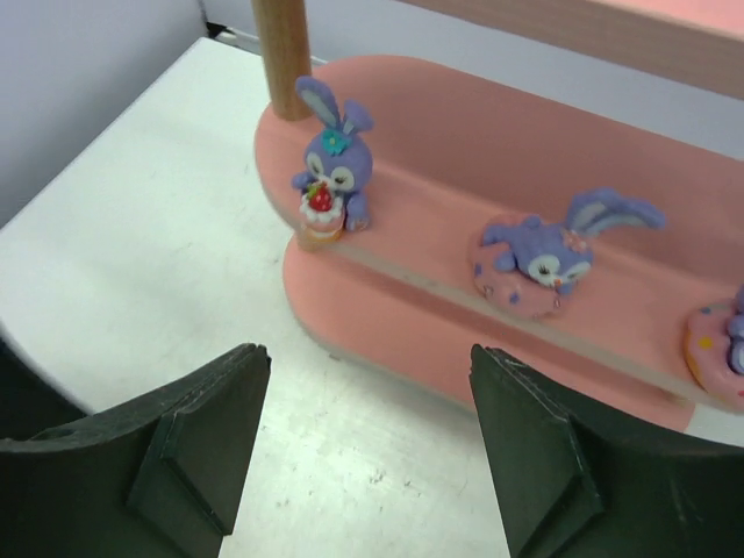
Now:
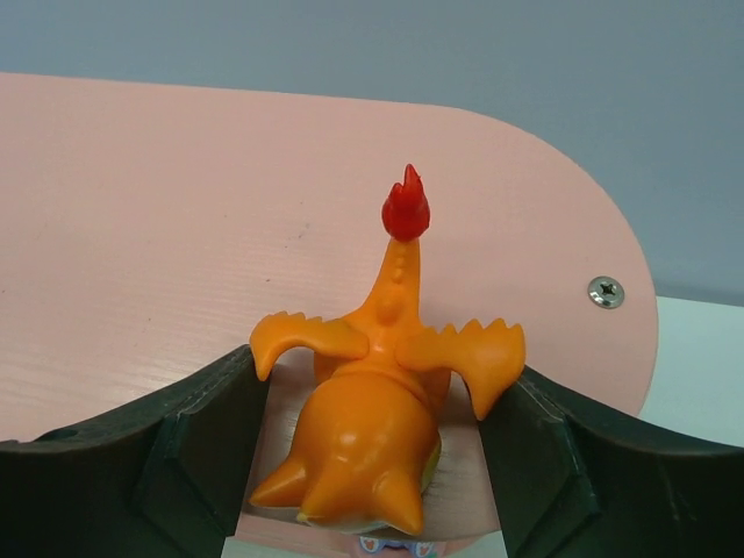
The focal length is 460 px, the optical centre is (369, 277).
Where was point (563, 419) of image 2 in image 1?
on the gripper
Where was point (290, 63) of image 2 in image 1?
out of view
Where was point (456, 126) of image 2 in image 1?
out of view
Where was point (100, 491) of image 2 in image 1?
on the gripper
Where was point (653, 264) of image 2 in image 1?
out of view
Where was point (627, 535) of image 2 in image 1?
on the gripper
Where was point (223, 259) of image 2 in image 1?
out of view
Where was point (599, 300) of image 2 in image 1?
out of view
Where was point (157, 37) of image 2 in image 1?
out of view
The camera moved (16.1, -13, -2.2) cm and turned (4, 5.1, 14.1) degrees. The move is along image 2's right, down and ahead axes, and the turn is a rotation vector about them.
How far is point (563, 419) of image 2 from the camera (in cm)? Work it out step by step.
In image 1: it moves with the camera, so can't triangulate
Estimated depth ≈ 8.3 cm
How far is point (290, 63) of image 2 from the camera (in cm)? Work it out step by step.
In image 1: out of view, so can't triangulate
Estimated depth ≈ 41.7 cm
